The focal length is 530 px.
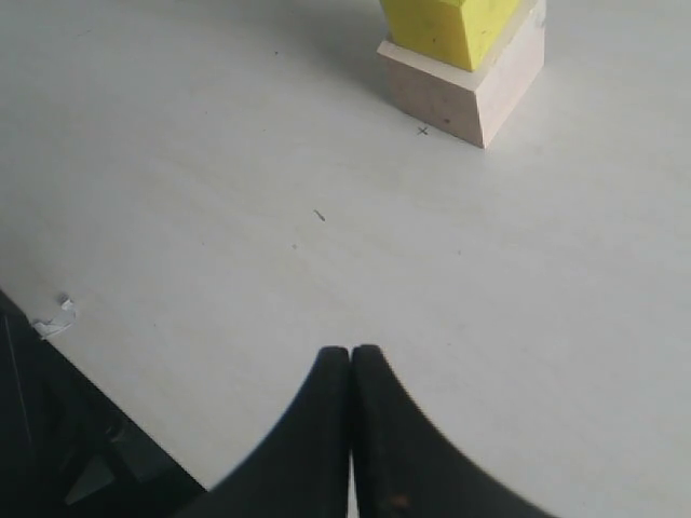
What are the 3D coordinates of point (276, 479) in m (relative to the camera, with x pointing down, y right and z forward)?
(0.031, -0.009, 0.068)

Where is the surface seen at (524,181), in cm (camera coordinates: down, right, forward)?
(-4.2, 13.1, 38.9)

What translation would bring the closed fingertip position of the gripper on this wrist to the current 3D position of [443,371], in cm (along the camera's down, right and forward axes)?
(5.7, 6.7, 24.6)

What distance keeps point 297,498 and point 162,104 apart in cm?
52.1

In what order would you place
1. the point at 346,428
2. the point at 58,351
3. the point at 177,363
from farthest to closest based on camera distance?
1. the point at 58,351
2. the point at 177,363
3. the point at 346,428

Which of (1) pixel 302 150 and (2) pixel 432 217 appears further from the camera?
(1) pixel 302 150

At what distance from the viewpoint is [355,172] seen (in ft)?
1.43

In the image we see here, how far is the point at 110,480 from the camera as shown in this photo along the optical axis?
561 mm

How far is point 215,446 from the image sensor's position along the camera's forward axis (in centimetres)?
40.2

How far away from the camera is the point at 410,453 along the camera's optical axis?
7.5 centimetres

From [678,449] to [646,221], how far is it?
0.14m

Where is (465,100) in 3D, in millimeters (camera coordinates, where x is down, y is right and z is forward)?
(-92, 81, 355)

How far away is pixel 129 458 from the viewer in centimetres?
55.2

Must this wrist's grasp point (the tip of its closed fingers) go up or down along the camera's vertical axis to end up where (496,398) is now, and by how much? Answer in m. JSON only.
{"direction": "down", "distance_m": 0.071}

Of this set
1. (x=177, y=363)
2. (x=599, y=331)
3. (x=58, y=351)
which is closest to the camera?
(x=599, y=331)

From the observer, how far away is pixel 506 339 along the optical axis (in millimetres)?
360

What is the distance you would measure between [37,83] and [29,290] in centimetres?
24.2

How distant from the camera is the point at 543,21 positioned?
36.5 cm

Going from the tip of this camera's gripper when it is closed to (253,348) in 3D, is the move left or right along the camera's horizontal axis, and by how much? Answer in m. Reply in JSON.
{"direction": "left", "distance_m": 0.072}

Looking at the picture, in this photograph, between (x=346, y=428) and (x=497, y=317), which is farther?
(x=497, y=317)

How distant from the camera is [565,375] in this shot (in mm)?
342

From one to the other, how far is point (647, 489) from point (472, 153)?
0.24 meters

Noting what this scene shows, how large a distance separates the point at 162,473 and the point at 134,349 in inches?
5.80

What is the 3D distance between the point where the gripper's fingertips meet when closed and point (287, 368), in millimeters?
293

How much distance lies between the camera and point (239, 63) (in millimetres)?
511

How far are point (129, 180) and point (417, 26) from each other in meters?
0.32

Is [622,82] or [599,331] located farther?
[622,82]
